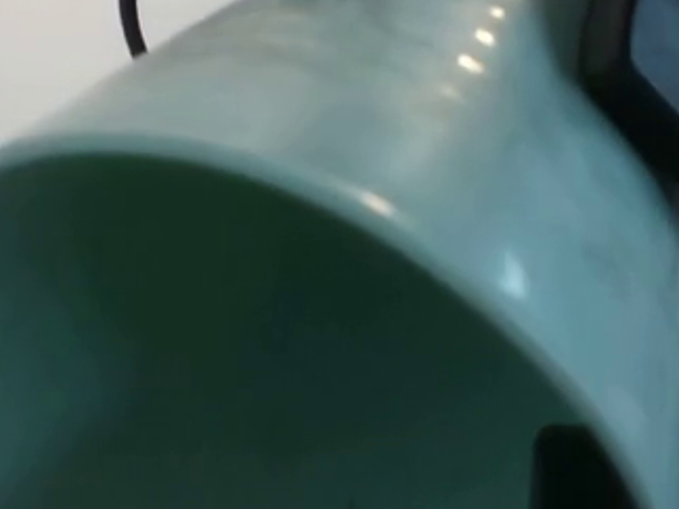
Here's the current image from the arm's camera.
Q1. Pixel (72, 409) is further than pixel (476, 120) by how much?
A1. ~2 inches

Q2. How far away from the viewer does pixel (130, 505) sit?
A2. ~6 inches

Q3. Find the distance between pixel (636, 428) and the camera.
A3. ~4 inches

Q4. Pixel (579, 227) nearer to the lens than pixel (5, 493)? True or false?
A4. true

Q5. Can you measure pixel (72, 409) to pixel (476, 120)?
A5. ~3 inches

